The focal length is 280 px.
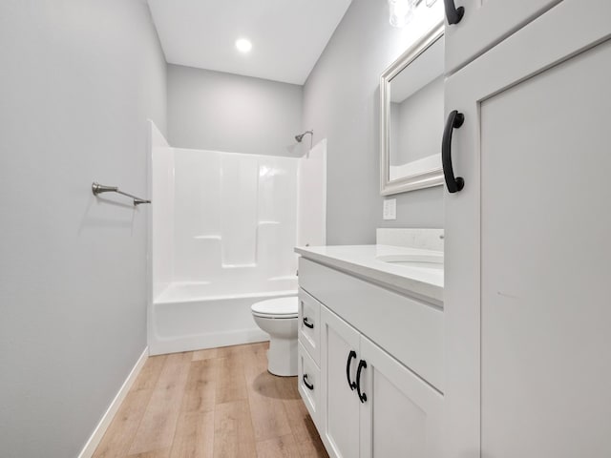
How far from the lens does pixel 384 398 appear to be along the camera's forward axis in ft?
2.31

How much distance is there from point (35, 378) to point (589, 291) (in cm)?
131

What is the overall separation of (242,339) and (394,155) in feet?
6.01

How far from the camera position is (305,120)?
2986mm

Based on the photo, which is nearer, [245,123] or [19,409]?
[19,409]

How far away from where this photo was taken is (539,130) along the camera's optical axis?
0.34m

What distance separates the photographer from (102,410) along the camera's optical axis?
51.1 inches

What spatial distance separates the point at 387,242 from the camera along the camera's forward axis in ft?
4.96

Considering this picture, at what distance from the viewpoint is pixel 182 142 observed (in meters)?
2.81

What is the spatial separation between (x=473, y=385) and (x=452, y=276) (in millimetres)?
169

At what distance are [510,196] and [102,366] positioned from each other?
1.69 metres

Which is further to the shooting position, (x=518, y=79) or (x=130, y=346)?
(x=130, y=346)

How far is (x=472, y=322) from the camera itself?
0.43 m

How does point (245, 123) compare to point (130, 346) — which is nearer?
point (130, 346)

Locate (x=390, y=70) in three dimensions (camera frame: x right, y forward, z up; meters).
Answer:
(0.45, 1.48, 0.84)

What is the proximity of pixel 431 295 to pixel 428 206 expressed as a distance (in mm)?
844

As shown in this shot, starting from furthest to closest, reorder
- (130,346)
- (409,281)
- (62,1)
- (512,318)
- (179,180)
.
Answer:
(179,180) > (130,346) > (62,1) > (409,281) > (512,318)

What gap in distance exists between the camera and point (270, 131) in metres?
3.08

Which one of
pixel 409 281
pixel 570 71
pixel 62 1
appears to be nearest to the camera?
pixel 570 71

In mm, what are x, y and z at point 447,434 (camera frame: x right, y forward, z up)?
(248, 486, -360)

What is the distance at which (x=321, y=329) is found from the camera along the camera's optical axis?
110cm

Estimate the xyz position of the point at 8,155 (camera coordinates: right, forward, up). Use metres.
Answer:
(-0.80, 0.75, 0.20)

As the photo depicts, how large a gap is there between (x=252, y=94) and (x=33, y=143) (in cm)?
246
